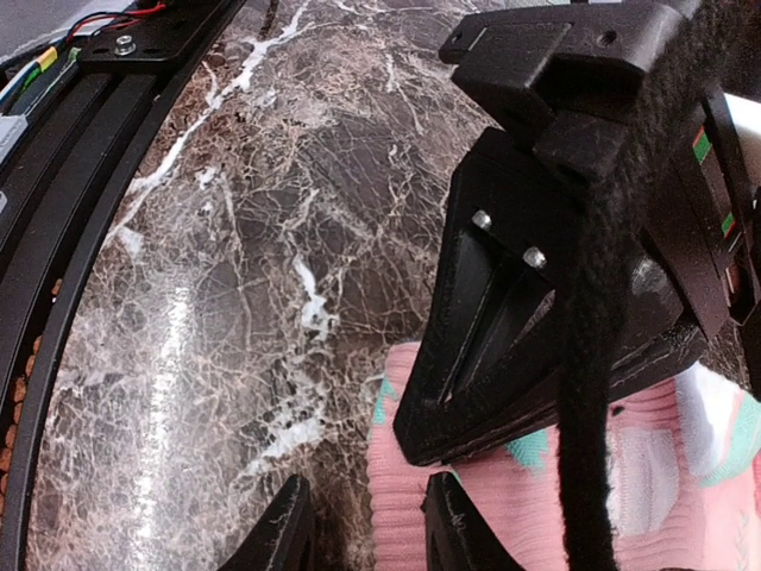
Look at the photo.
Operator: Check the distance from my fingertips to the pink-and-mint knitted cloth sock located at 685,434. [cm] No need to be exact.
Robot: ~14 cm
